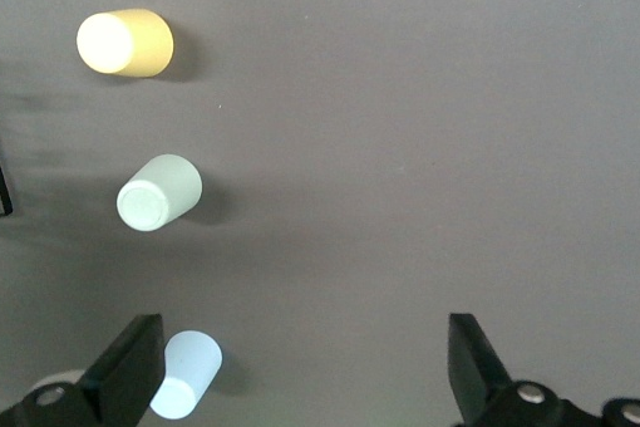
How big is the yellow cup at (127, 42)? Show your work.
Actual size ≈ 10.1 cm
Edges: (77, 42), (172, 42)
Apparent size = 172 - 77 = 95 px
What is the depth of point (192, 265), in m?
0.613
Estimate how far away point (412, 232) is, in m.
0.591
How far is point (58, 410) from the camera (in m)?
0.101
